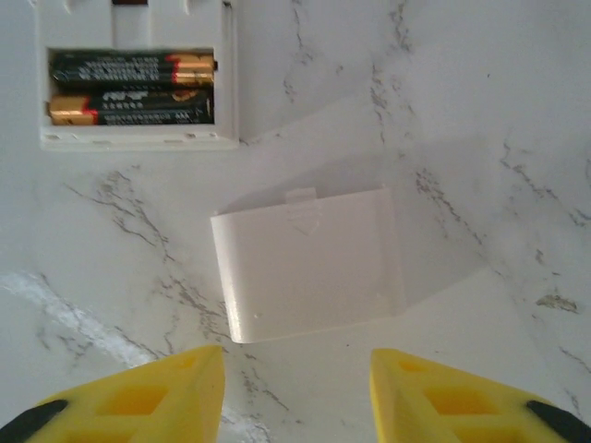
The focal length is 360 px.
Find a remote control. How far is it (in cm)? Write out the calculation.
Position in the image: (138, 23)
Opposite edges: (38, 75), (236, 73)
Apparent size = √((236 - 38)² + (75 - 73)²) = 198 px
True size ≈ 5.2 cm
Distance from the camera = focal length · true size / apparent size = 360 · 5.2 / 198 = 9.5 cm
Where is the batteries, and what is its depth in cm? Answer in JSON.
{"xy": [132, 88], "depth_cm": 9.9}
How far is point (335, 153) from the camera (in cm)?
11.3
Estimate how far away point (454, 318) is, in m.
0.116
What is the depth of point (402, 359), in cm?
8.1
